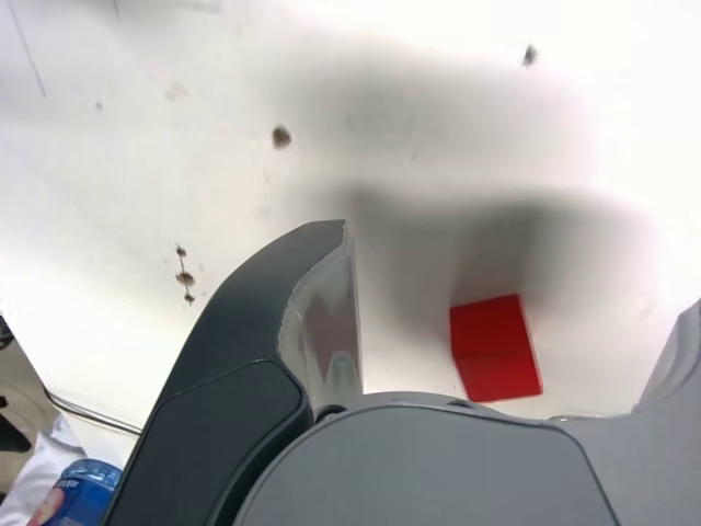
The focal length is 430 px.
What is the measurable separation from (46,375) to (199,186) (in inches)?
9.97

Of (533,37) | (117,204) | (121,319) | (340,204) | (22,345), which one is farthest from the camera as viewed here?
(22,345)

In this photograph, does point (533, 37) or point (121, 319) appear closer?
point (533, 37)

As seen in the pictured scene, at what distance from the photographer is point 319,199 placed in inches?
8.73

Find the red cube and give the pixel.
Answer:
(495, 346)

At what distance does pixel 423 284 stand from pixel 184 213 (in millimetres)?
140

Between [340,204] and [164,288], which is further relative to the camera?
[164,288]

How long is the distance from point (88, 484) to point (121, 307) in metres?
0.252

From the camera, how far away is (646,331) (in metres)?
0.238

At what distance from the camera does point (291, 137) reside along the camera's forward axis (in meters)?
0.204

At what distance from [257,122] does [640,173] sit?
0.576 feet

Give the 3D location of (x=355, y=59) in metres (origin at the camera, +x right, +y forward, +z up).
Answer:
(0.003, 0.180, 0.086)

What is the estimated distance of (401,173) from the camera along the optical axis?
0.678 ft

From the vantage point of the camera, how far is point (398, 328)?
0.266 meters

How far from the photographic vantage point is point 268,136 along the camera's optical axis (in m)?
0.205

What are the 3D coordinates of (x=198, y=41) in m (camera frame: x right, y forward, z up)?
(-0.064, 0.184, 0.097)

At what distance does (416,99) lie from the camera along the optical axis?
0.609 feet

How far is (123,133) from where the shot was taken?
21.5 centimetres
